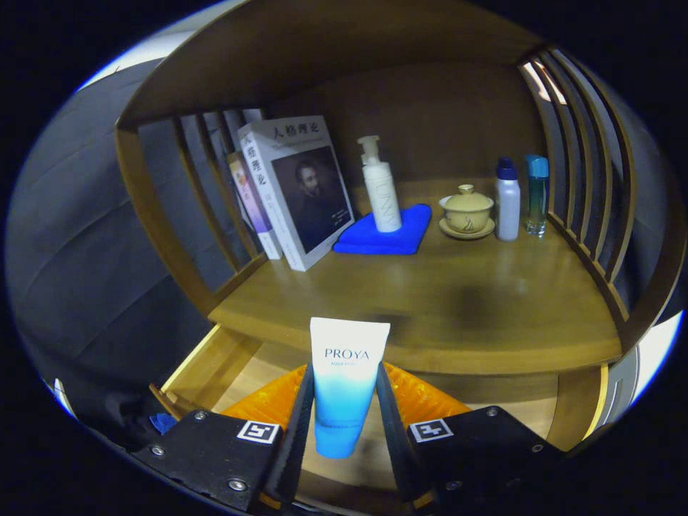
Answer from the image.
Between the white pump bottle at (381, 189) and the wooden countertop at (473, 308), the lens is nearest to the wooden countertop.
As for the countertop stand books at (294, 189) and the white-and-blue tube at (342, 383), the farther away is the countertop stand books.
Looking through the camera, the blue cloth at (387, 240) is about 35.3 centimetres away.
